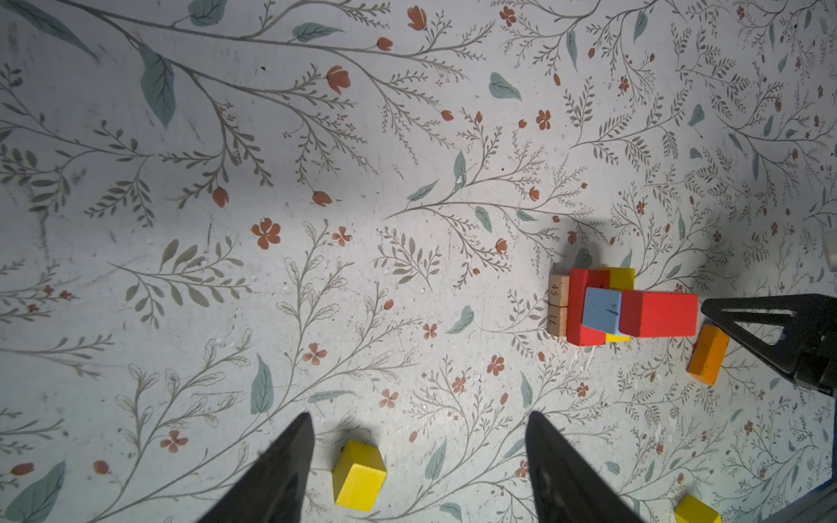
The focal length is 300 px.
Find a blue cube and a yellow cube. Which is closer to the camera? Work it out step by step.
Blue cube: pixel (603, 300), depth ≈ 22.4 cm
Yellow cube: pixel (358, 474), depth ≈ 18.5 cm
Compare the depths: 18.5 < 22.4
Closer: yellow cube
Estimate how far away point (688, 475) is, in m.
0.349
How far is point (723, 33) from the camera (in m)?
0.338
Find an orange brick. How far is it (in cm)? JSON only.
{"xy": [707, 358], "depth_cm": 32.9}
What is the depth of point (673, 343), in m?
0.329
